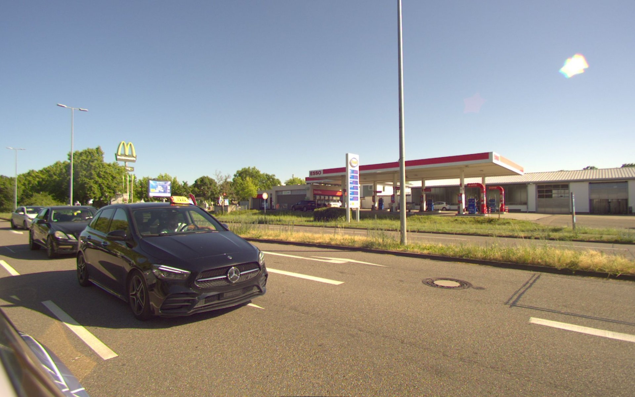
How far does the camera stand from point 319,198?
187 ft

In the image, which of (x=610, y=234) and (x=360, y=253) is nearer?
(x=360, y=253)

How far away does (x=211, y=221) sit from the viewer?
18.7 ft

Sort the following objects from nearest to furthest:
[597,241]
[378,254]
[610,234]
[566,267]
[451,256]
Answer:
[566,267]
[451,256]
[378,254]
[597,241]
[610,234]

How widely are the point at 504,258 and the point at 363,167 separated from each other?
3278cm

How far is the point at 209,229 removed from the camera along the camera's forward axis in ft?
20.2

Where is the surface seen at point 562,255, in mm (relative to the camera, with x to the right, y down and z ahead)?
(5469, 1238, 7226)

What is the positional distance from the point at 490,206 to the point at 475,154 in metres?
13.2

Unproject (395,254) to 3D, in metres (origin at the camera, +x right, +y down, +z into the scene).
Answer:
(2.29, 1.55, 9.18)

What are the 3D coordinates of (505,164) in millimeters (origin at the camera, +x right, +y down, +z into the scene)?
(20080, -3301, 34350)

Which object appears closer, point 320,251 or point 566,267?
point 566,267

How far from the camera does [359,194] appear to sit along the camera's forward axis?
32.2 meters

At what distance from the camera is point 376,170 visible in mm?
38856

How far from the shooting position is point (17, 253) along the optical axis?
10.6m

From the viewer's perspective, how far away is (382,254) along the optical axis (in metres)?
9.39

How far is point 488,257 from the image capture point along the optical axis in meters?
7.91

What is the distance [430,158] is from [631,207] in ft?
95.1

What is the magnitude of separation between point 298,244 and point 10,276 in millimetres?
7442

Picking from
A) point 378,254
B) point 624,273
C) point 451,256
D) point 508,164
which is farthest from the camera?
point 508,164

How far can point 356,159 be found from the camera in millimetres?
32140

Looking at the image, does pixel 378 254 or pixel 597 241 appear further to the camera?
pixel 597 241

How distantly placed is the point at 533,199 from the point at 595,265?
49.4 m

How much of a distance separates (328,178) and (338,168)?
15.1 feet
